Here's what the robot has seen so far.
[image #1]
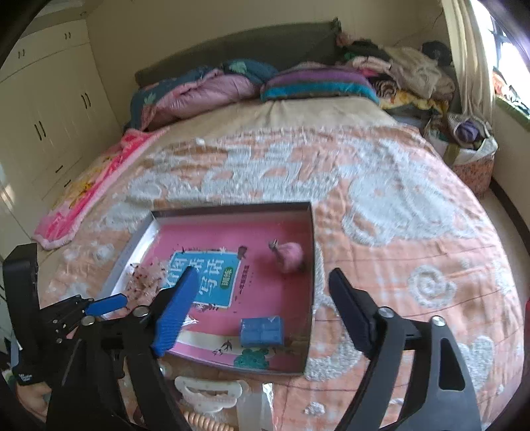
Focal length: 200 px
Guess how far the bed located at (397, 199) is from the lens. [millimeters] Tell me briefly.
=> Close to 300 millimetres.
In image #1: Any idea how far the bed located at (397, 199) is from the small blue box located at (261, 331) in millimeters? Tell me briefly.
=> I get 304 millimetres.
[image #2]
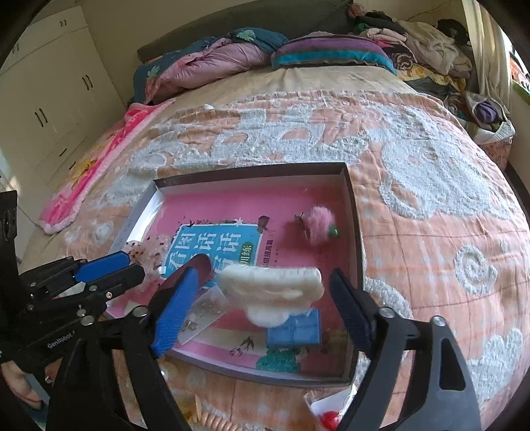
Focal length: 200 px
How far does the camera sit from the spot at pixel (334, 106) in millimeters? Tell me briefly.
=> Maybe 411 millimetres.
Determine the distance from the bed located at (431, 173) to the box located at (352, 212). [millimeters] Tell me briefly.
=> About 185 millimetres apart.
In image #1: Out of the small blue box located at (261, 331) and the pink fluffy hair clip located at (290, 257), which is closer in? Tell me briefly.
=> The small blue box is closer.
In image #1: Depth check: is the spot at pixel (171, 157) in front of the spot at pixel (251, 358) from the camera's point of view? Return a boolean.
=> false
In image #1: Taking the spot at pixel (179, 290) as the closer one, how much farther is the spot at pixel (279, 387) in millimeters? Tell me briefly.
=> The spot at pixel (279, 387) is farther by 58 millimetres.
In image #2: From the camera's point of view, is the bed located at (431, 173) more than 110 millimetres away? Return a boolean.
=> true
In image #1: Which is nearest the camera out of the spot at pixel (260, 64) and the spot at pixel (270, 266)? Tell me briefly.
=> It's the spot at pixel (270, 266).
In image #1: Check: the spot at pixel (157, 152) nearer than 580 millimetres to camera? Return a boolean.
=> false
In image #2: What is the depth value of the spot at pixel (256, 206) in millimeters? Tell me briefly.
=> 258 millimetres from the camera.
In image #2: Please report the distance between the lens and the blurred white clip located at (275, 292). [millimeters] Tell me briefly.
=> Roughly 109 millimetres from the viewpoint.
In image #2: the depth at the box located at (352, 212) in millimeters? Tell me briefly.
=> Depth: 180 millimetres.
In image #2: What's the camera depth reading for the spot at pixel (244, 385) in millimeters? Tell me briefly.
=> That's 133 millimetres.
